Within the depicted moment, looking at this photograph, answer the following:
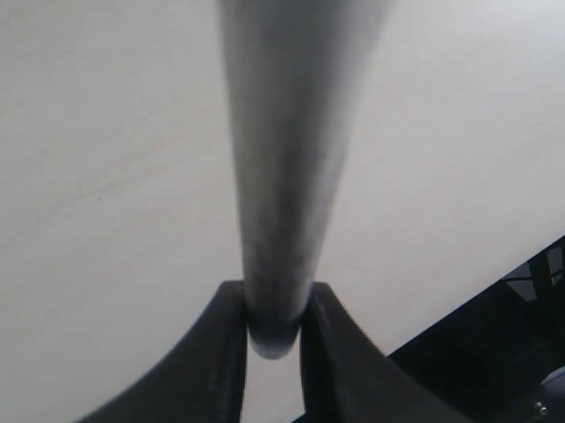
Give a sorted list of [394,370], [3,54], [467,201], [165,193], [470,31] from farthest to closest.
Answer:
1. [467,201]
2. [470,31]
3. [165,193]
4. [3,54]
5. [394,370]

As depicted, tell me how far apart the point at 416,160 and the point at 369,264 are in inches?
2.87

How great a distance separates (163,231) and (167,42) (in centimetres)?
9.9

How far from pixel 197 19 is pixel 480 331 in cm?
39.1

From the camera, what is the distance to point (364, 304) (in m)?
0.32

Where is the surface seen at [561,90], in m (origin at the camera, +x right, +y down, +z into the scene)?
(0.193, -0.084, 0.328)

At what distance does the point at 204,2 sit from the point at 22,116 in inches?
4.07

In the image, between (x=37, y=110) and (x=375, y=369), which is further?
(x=37, y=110)

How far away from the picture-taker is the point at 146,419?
0.06 metres

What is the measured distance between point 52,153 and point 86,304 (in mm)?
82

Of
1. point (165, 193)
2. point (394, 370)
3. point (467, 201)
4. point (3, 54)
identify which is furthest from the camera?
point (467, 201)

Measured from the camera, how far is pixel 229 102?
0.25m

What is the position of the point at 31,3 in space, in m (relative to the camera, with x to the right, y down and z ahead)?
(-0.114, -0.094, 0.209)

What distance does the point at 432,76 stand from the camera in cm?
29.0

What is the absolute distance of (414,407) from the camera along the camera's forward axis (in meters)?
0.07

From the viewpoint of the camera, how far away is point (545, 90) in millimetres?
323

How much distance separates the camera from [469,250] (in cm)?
33.6

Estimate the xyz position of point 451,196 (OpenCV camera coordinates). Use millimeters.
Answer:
(113, -10, 319)

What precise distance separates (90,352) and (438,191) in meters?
0.23

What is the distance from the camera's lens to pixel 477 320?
47.2cm

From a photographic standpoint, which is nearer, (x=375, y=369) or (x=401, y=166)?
(x=375, y=369)

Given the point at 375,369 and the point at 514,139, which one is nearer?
the point at 375,369

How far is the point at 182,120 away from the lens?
0.803 feet
